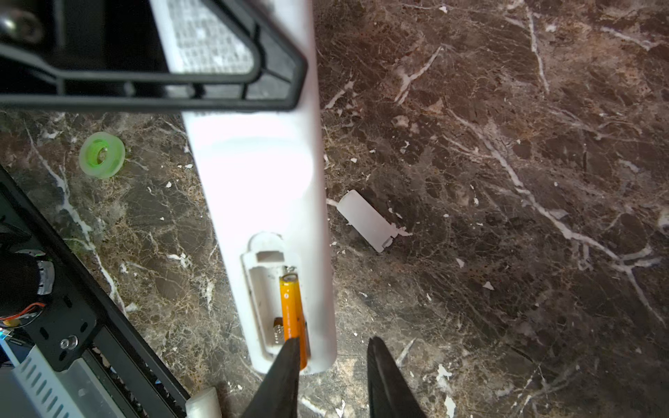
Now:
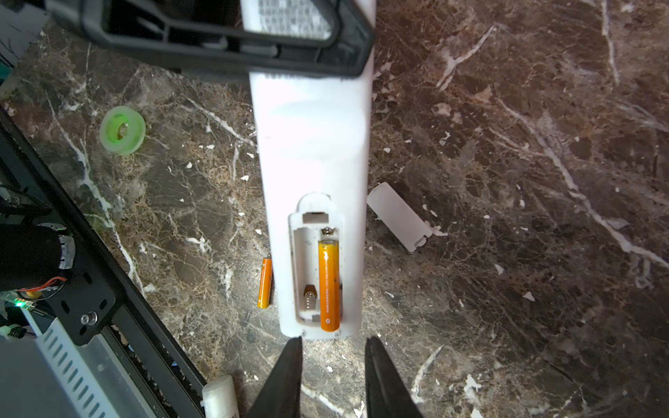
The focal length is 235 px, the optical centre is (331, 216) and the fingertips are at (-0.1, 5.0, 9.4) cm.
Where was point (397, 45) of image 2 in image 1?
[358, 66]
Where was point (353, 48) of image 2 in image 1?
[282, 80]
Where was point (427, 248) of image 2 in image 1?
[394, 248]
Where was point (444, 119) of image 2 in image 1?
[403, 130]
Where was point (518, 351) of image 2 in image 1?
[483, 337]
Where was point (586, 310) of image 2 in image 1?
[538, 294]
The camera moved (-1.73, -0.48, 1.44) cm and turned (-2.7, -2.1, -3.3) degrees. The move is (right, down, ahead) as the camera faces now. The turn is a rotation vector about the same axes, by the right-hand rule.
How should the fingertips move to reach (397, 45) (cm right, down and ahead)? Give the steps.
Same point in image 1: (358, 66)
Lens distortion: small
Without the rotation = (358, 66) rotated by (2.7, 2.1, 3.3) degrees = (377, 51)
Shift in x = 377 - 397 = -20 px
Pixels from centre = 377 - 331 = 46 px
Depth = (focal length * move right - pixels from centre * move ahead) / shift = (235 * (-1.73) - 46 * 1.44) / (-20) = (-406.55 - 66.24) / (-20) = -472.79 / (-20) = 23.6 cm
Right of the camera: about 6.7 cm
Down from the camera: about -16.2 cm
Offset = (right, down, depth) - fingertips = (6.7, -16.2, 23.6) - (-0.1, 5.0, 9.4) = (6.8, -21.2, 14.2) cm
Between the fingers? no
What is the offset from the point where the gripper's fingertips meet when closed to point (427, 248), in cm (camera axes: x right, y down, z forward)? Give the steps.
Same point in image 1: (394, 248)
Lens distortion: small
Without the rotation = (394, 248) rotated by (2.7, 2.1, 3.3) degrees = (401, 241)
Shift in x = 401 - 427 = -26 px
Pixels from centre = 401 - 331 = 70 px
Depth = (focal length * move right - pixels from centre * move ahead) / shift = (235 * (-1.73) - 70 * 1.44) / (-26) = (-406.55 - 100.8) / (-26) = -507.35 / (-26) = 19.5 cm
Right of the camera: about 7.9 cm
Down from the camera: about 2.5 cm
Offset = (right, down, depth) - fingertips = (7.9, 2.5, 19.5) - (-0.1, 5.0, 9.4) = (8.0, -2.5, 10.1) cm
Between the fingers? no
